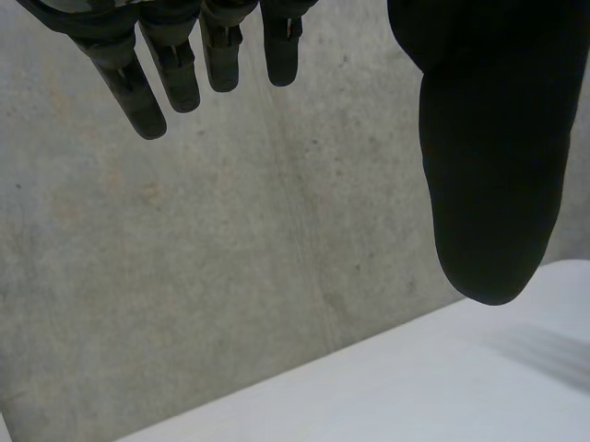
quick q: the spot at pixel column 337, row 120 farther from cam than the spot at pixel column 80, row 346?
Yes
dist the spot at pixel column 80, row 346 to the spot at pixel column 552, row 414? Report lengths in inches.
Approximately 27.9 inches
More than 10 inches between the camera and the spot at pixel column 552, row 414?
Yes
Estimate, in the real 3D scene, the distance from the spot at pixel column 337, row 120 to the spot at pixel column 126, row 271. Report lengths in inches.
Approximately 19.5 inches
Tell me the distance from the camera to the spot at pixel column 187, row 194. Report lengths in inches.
Approximately 26.1 inches
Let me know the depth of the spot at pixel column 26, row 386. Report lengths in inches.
Approximately 23.6 inches
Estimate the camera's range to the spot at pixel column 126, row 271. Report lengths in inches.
Approximately 25.1 inches
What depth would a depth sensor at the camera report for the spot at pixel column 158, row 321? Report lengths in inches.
Approximately 25.7 inches
